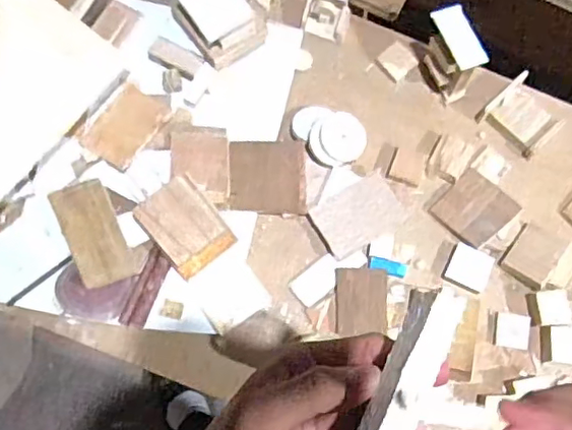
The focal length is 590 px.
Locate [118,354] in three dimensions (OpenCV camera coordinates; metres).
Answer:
(-0.191, 0.164, 0.702)

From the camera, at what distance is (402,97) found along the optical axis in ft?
2.570

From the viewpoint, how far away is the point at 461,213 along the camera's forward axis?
0.722 metres

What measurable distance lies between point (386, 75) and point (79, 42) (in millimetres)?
369

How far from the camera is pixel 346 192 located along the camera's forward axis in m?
0.730

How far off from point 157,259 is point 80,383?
33.66 inches

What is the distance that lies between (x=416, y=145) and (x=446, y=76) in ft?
0.291

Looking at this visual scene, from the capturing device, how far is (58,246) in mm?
727

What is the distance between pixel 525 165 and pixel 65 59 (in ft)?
1.863

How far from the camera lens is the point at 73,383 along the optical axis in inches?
55.82

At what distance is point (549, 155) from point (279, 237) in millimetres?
358

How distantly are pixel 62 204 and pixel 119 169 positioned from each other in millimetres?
81

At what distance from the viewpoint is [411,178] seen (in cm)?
74.5

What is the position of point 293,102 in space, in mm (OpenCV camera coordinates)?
(14, -136, 787)

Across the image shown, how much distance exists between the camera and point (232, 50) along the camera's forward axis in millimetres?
757

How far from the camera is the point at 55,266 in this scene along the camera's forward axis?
2.349 feet

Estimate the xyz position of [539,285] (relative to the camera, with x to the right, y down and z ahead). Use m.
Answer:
(0.306, 0.083, 0.678)

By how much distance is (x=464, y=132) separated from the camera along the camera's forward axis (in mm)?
762
